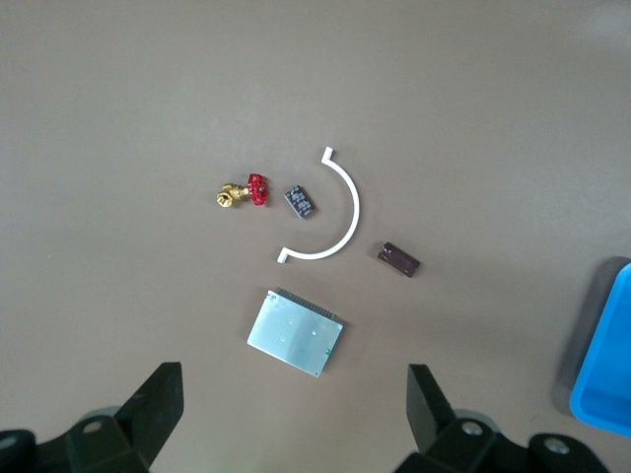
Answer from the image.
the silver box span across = 13.1 cm
